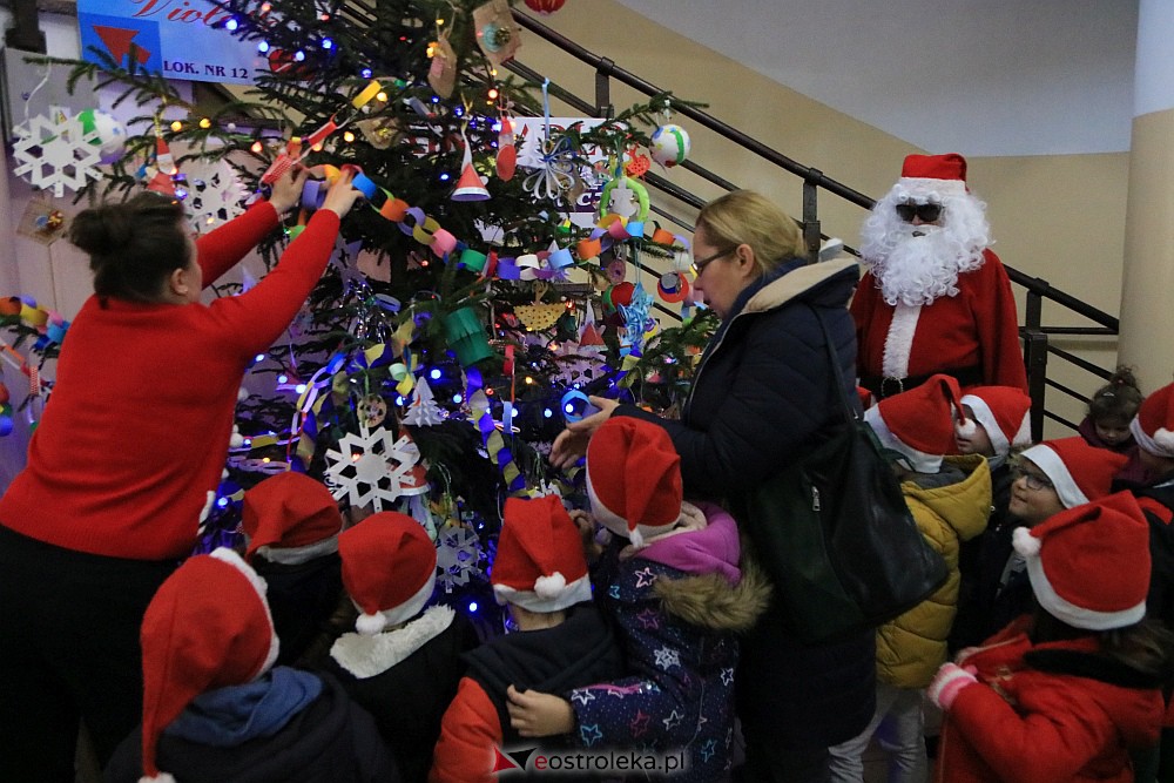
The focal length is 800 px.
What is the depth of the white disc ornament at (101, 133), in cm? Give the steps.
Edges: (85, 109), (118, 159)
Actual span ≈ 14.4 cm
Span in pixels = √((118 − 85)² + (159 − 109)²) = 60 px
Distance = focal length × actual span ÷ span in pixels = 800 × 14.4 ÷ 60 = 192.0 cm
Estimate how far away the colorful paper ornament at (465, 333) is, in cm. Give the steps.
Edges: (452, 311), (479, 364)
Actual span ≈ 13.6 cm
Span in pixels = √((479 − 452)² + (364 − 311)²) = 59 px
Distance = focal length × actual span ÷ span in pixels = 800 × 13.6 ÷ 59 = 184.4 cm
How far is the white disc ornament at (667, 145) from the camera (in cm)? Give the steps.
Edges: (669, 124), (669, 167)
Actual span ≈ 12.0 cm
Span in pixels = 167 − 124 = 43 px
Distance = focal length × actual span ÷ span in pixels = 800 × 12.0 ÷ 43 = 223.3 cm
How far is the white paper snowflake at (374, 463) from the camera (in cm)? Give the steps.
Edges: (325, 458), (420, 458)
Actual span ≈ 22.1 cm
Span in pixels = 420 − 325 = 95 px
Distance = focal length × actual span ÷ span in pixels = 800 × 22.1 ÷ 95 = 186.1 cm
